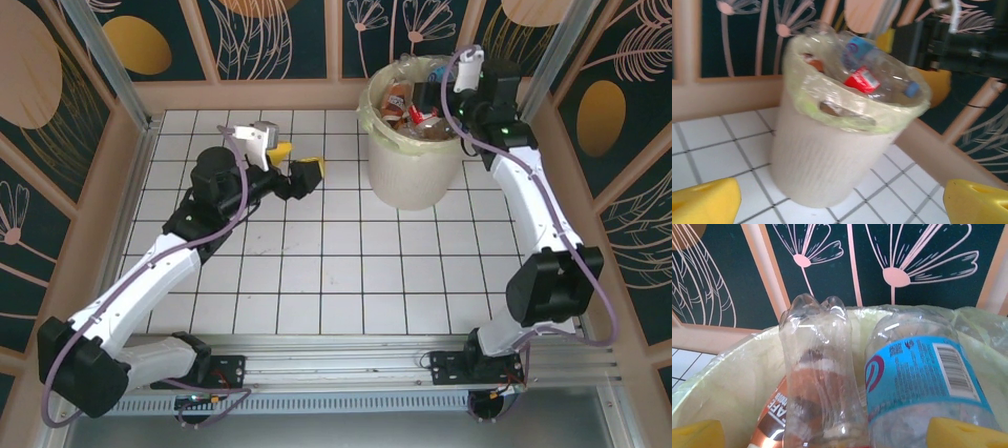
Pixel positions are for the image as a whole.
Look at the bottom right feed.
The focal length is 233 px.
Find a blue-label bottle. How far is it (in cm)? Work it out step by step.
Pixel: (919, 378)
Edge pixels: (868, 420), (973, 371)
Size in pixels = √((973 - 868)² + (420 - 371)²) = 116 px
True size ≈ 6.9 cm
Depth = focal length × true size / size in pixels = 233 × 6.9 / 116 = 13.9 cm
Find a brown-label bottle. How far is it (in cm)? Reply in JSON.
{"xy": [763, 437], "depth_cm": 20.2}
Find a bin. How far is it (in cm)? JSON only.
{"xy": [720, 384], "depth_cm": 20.3}
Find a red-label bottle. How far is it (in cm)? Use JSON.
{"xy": [816, 390], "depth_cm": 16.1}
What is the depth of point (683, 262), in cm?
45.8
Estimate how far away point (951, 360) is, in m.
0.134
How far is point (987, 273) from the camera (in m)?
0.303
